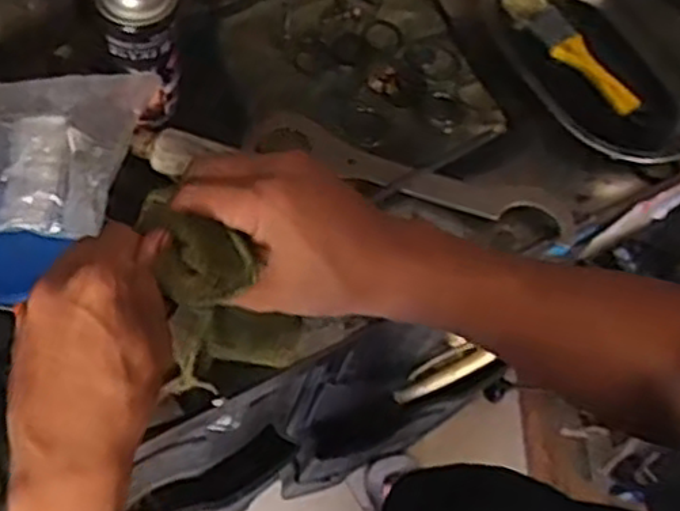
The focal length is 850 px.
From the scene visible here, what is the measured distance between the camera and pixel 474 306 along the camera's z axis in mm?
467

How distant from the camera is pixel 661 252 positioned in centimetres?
142.0

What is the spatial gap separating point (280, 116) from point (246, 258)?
1.120 ft

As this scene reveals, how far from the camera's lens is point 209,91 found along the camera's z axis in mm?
748

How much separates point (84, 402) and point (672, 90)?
0.61m

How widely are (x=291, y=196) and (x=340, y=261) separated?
4.1 centimetres

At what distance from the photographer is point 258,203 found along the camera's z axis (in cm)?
42.1

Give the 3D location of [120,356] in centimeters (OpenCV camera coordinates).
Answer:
(-10.1, 4.6, 38.6)

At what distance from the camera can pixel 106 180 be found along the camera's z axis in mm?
600

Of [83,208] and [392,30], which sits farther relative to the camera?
[392,30]

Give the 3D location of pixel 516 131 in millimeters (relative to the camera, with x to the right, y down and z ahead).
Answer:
(143, -107, 760)

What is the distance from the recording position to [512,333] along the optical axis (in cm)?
47.7

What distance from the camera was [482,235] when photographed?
73.7 centimetres

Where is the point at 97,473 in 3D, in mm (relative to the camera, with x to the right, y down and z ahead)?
(-107, 96, 372)

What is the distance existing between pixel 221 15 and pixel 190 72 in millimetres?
77

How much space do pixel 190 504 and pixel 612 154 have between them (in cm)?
51.9

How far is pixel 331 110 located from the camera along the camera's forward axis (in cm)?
75.0

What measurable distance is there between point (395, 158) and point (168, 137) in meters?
0.19

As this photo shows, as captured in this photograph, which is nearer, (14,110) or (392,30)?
(14,110)

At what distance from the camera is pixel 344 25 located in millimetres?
796
